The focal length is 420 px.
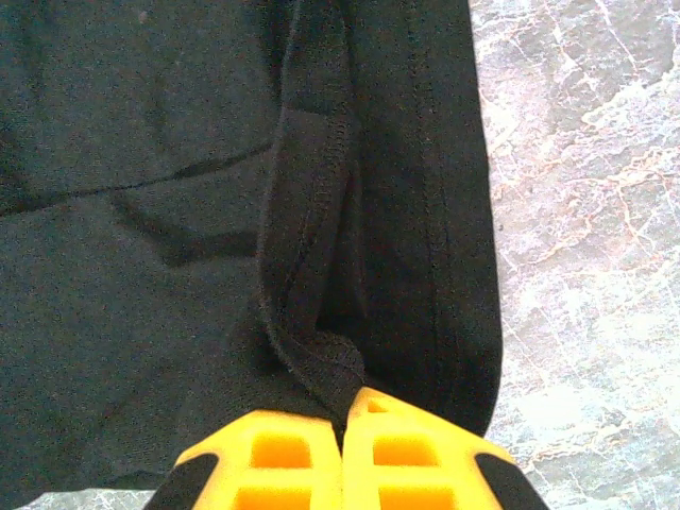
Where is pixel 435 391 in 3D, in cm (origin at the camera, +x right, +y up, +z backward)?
(3.2, -4.9, -14.4)

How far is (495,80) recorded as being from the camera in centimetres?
13.8

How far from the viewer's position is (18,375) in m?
0.176

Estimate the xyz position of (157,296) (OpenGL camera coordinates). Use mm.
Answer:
(-73, -18, -162)

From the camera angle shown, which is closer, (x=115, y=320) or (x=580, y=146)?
(x=580, y=146)

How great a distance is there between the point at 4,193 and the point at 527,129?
205 millimetres

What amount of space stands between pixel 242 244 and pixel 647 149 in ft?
0.464

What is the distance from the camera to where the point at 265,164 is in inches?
5.93

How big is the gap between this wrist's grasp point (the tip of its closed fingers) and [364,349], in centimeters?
5.2

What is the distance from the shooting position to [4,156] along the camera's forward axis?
16.9cm

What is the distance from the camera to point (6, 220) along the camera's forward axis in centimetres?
17.0

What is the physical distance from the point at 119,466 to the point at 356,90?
0.580 ft

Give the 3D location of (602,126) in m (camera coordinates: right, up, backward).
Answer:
(0.084, 0.041, -0.134)

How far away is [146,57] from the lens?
15.5 cm

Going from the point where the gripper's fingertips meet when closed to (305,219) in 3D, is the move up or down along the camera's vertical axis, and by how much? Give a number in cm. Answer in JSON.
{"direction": "up", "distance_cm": 4.4}

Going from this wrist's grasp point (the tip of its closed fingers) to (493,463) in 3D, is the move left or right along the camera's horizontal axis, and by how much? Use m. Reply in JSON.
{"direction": "right", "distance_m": 0.022}

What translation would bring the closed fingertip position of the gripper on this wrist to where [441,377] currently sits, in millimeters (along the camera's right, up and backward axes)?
(33, -9, -50)

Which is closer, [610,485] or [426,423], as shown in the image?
[426,423]

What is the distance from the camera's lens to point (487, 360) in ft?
0.464

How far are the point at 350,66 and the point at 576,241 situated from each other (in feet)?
0.316

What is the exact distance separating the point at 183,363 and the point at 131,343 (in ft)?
0.078

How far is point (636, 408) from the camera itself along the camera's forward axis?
14.0cm

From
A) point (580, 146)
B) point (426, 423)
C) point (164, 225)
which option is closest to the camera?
point (426, 423)

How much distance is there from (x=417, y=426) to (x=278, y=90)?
12.0 cm

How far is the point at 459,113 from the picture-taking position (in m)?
0.139

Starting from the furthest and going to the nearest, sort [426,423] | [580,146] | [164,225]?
1. [164,225]
2. [580,146]
3. [426,423]
